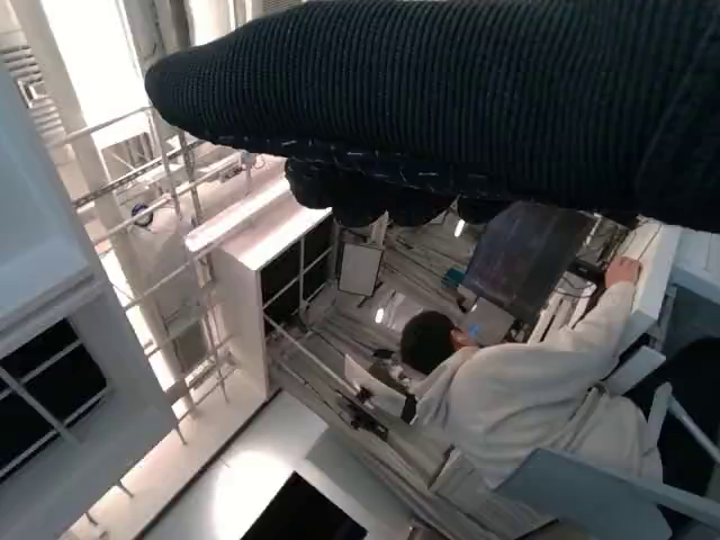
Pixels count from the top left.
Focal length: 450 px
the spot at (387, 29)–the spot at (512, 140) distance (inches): 0.9
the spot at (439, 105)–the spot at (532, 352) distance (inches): 41.1
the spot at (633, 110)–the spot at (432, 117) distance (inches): 1.0
